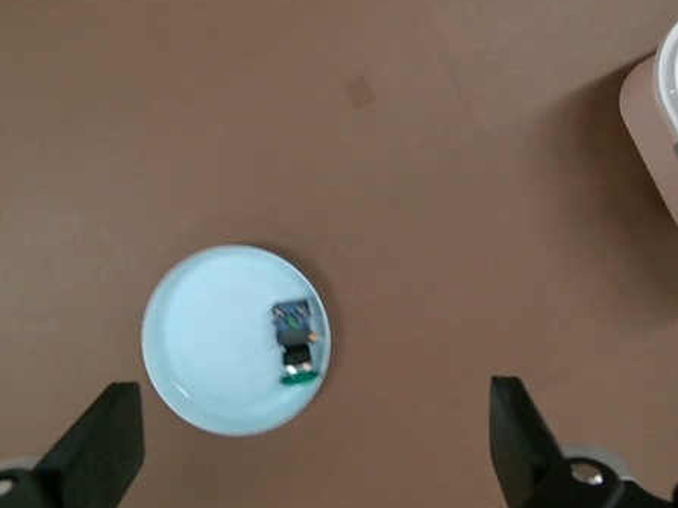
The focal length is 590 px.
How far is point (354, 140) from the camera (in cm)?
60.0
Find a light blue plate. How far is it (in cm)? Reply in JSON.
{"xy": [211, 354], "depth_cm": 59.2}
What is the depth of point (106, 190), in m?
0.599
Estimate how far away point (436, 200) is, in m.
0.597
